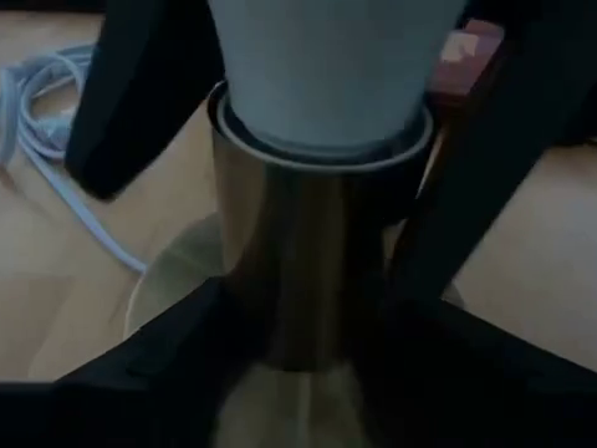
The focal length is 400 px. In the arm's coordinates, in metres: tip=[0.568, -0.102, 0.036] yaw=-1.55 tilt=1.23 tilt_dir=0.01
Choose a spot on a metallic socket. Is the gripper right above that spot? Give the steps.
Metallic socket: at (307, 210)
Spot straight below the gripper: (298, 345)
Error right in the picture ~ -0.004 m
Error up in the picture ~ -0.016 m, ignoring height (the point only appears above the landing spot because of the viewpoint)
Picture right, in the arm's axes = (cos(yaw), sin(yaw)) = (cos(-1.55), sin(-1.55)) = (0.021, -1.000)
Picture up, in the arm's axes = (-sin(yaw), cos(yaw)) = (1.000, 0.021)
Move = error right * picture right + error up * picture up = -0.004 * (0.021, -1.000) + (-0.016) * (1.000, 0.021) = (-0.016, 0.004) m
New position = tip + move = (0.568, -0.102) + (-0.016, 0.004) = (0.552, -0.098) m
Length of the move = sqrt((-0.016)**2 + 0.004**2) = 0.016 m
Lined up (within 0.02 m)? 0.016 < 0.02, so yes
